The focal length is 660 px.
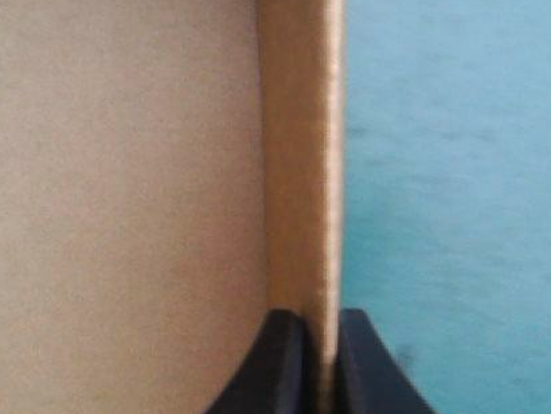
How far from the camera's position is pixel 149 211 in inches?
7.31

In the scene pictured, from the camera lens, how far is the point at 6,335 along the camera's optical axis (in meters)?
0.19

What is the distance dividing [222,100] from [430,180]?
7.0cm

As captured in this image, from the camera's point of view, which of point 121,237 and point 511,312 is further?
point 511,312

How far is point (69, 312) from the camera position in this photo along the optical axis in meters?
0.19

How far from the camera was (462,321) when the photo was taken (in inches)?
8.20

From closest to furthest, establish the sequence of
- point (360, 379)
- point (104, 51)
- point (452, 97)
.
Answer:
point (360, 379) → point (104, 51) → point (452, 97)

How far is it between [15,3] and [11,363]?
3.88 inches

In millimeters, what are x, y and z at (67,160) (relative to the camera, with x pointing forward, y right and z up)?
(182, -56, 13)

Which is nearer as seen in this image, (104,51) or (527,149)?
(104,51)

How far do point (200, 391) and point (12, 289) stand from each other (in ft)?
0.20

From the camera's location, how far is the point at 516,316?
0.685ft

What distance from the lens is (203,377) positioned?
0.20 meters

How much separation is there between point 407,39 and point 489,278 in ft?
0.26

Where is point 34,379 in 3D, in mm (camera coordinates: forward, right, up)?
(194, -68, -49)

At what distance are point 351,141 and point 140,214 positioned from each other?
0.07m

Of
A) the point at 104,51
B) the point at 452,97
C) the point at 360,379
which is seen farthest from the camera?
the point at 452,97

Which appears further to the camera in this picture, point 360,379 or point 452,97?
point 452,97

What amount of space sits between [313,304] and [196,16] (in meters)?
0.10

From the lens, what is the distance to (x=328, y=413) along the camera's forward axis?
0.10 m

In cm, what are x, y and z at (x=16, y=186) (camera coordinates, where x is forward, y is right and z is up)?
(18.3, -6.9, 0.6)

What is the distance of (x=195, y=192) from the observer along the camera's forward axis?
18.5 cm

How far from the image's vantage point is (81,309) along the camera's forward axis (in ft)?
0.63
